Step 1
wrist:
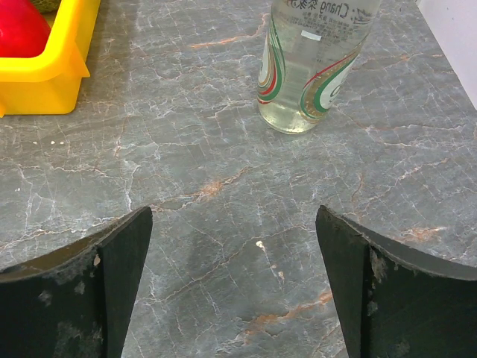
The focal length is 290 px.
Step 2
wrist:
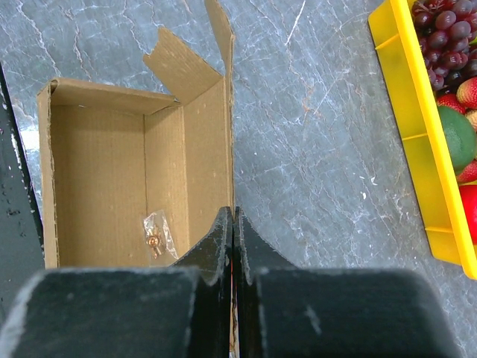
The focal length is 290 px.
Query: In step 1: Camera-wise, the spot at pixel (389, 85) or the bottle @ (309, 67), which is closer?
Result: The bottle @ (309, 67), it seems.
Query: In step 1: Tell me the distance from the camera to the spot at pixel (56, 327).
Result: 7.2 centimetres, roughly.
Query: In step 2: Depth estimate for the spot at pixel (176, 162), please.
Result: Its depth is about 25.7 centimetres.
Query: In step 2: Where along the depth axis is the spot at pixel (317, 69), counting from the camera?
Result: It's roughly 35.9 centimetres from the lens.
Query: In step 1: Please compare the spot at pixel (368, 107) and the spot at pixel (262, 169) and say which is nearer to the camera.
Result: The spot at pixel (262, 169) is closer.
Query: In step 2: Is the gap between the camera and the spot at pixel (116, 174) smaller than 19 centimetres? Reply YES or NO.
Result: NO
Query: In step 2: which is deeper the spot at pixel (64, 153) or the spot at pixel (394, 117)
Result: The spot at pixel (394, 117) is more distant.
